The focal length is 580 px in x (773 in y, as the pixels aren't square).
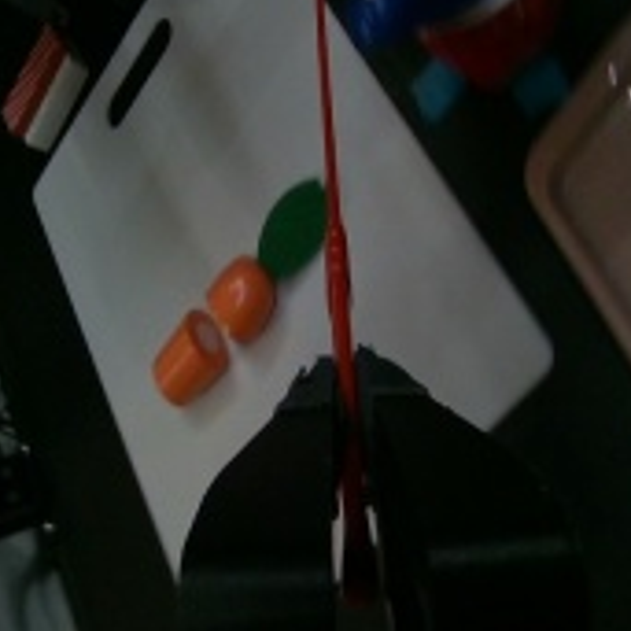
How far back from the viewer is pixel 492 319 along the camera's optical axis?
0.971ft

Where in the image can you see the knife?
(330, 230)

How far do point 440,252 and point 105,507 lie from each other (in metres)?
0.272

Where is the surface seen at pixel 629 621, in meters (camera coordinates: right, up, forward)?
(0.140, -0.102, 0.255)

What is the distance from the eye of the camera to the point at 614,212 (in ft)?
0.896

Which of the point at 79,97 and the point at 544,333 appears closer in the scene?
the point at 544,333

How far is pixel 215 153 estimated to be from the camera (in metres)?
0.388

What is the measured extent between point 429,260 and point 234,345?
0.132m

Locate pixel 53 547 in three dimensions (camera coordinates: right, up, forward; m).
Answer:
(-0.198, -0.132, 0.439)

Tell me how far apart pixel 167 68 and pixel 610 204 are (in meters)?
0.298

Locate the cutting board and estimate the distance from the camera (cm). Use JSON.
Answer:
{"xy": [197, 123], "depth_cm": 39.7}

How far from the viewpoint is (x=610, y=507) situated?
26.3cm

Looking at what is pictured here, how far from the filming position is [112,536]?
40.8 cm

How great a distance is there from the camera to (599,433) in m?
0.268

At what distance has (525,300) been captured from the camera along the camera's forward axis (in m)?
0.290

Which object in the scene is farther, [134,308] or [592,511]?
[134,308]

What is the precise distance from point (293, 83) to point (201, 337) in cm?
13.2

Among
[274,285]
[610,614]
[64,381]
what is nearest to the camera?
[610,614]

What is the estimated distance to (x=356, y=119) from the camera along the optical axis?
1.122ft
